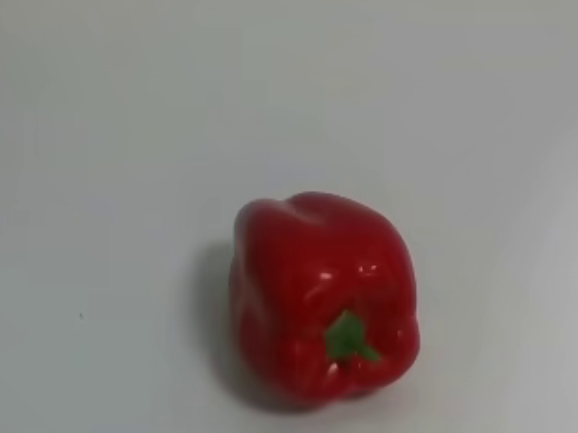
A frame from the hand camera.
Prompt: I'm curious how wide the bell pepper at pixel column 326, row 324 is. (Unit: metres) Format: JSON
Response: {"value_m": 0.074}

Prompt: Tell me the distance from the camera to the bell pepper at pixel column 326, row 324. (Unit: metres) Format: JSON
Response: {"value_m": 0.425}

